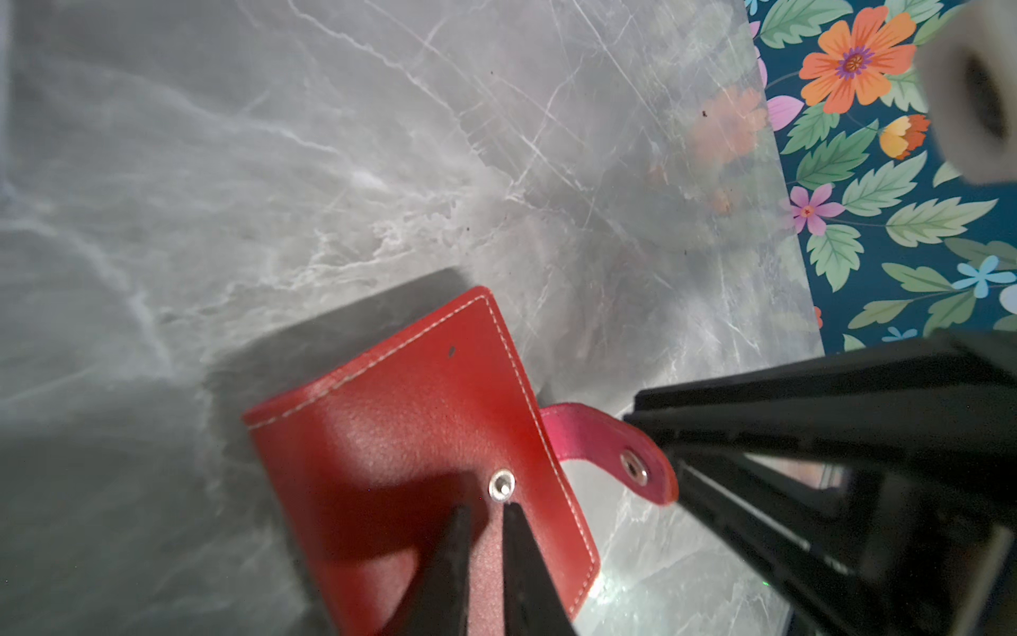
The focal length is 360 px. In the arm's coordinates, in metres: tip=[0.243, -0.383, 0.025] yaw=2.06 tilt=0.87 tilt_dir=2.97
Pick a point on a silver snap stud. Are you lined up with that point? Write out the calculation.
Silver snap stud: at (502, 485)
Spot straight below the gripper: (480, 522)
Gap right in the image: about 0.007 m
Gap up in the image: about 0.007 m
Image right, in the arm's axes = (cos(yaw), sin(yaw)) = (cos(2.06), sin(2.06)) = (-0.470, 0.883)
Image up, in the arm's axes = (-sin(yaw), cos(yaw)) = (-0.883, -0.470)
Move = gap right * image right + gap up * image up = 0.007 * (-0.470, 0.883) + 0.007 * (-0.883, -0.470) = (-0.009, 0.003) m
New position = tip + move = (0.243, -0.383) + (-0.009, 0.003) = (0.234, -0.380) m
Length of the move = sqrt((-0.009)^2 + 0.003^2) = 0.009 m
Lined up (within 0.02 m)? 0.009 < 0.02, so yes
